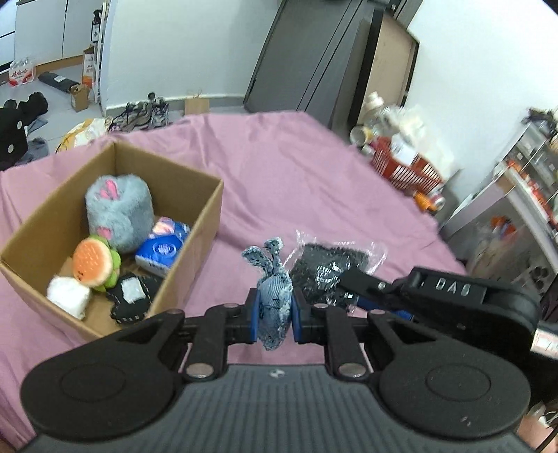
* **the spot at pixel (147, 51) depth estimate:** 92.8 cm.
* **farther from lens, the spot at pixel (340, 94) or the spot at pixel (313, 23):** The spot at pixel (313, 23).
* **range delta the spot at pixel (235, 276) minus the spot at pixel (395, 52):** -40.7 cm.
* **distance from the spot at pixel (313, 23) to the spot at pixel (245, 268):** 133.2 cm.
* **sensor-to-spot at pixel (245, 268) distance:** 30.5 cm.
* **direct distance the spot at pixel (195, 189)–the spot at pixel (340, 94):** 59.6 cm.
